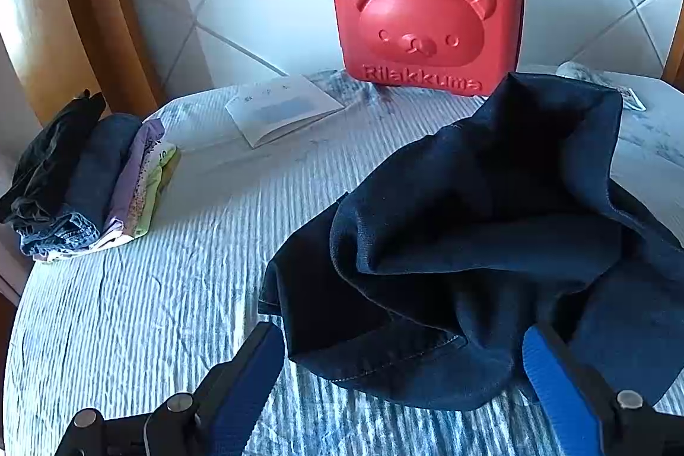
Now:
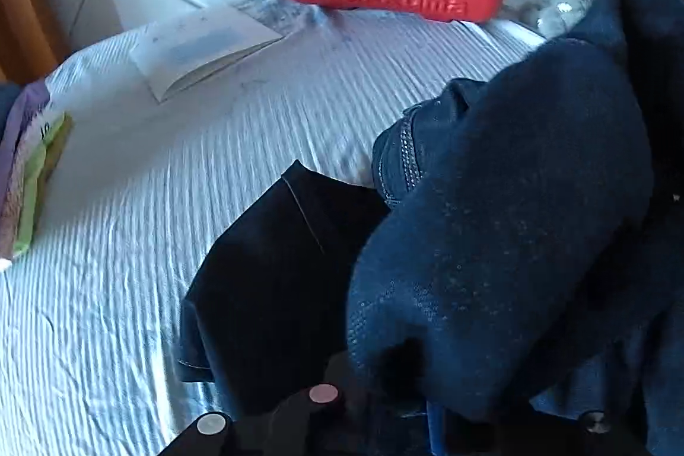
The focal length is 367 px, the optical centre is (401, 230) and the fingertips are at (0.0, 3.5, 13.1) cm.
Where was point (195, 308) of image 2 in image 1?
[276, 266]
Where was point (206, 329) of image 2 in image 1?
[282, 278]
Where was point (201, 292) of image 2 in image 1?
[281, 257]
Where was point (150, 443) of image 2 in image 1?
[222, 357]
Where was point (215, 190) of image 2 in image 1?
[292, 209]
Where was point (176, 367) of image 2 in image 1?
[254, 309]
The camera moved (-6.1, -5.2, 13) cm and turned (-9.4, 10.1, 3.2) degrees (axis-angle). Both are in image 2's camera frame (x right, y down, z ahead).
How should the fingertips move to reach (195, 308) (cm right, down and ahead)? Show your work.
Same point in image 1: (276, 266)
Lens distortion: too large to triangulate
Estimated depth ≈ 17.0 cm
Right of the camera ≈ -11.0 cm
Down from the camera ≈ 4.2 cm
From the fingertips = (right, down, depth) − fingertips = (-11.0, 4.2, 17.0) − (0.0, 3.5, 13.1) = (-11.0, 0.7, 3.9) cm
Between the fingers? no
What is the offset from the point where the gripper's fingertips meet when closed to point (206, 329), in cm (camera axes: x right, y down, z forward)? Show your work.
Same point in image 1: (282, 278)
Lens distortion: too large to triangulate
Estimated depth ≈ 16.6 cm
Right of the camera ≈ -10.1 cm
Down from the camera ≈ 5.1 cm
From the fingertips = (right, down, depth) − fingertips = (-10.1, 5.1, 16.6) − (0.0, 3.5, 13.1) = (-10.1, 1.6, 3.5) cm
Between the fingers? no
